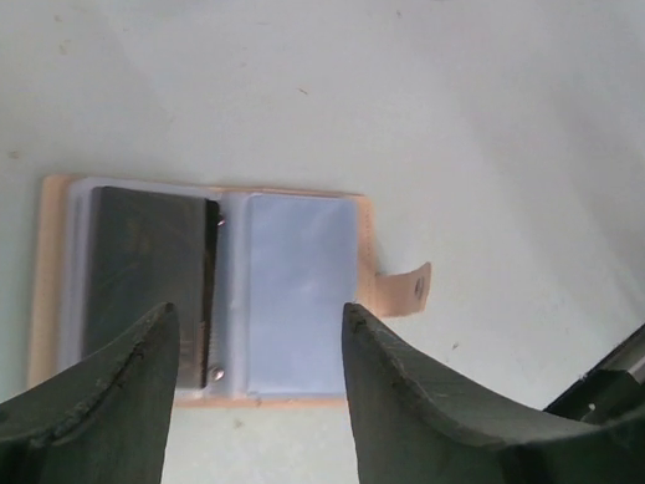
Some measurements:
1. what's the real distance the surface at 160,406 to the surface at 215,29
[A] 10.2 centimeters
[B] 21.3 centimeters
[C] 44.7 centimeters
B
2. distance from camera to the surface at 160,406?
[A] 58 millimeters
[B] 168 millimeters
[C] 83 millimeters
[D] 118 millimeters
D
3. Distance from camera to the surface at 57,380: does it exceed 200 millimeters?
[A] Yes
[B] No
B
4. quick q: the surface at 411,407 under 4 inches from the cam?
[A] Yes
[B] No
A
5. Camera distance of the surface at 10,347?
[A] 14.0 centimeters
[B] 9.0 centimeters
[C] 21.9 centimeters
C
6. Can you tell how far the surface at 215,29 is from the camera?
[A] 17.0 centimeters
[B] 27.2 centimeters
B
